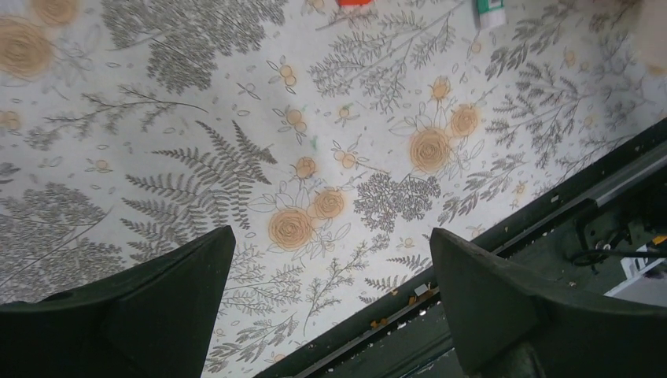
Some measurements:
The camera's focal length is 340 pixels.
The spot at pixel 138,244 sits 29 centimeters from the camera.
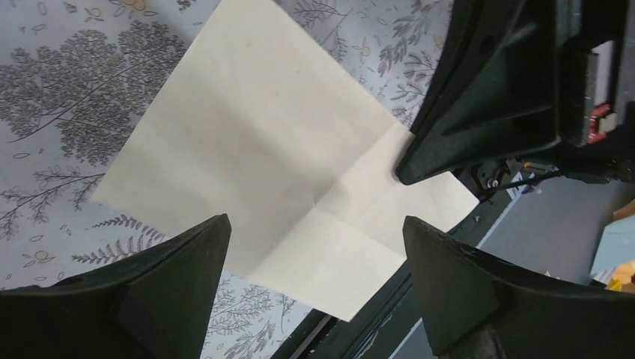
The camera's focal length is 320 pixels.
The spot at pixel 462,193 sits 20 centimeters from the camera.
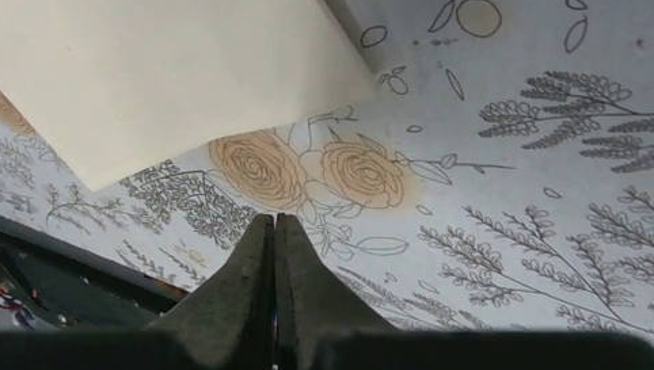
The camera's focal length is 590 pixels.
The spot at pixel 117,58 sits 18 centimeters from the camera.
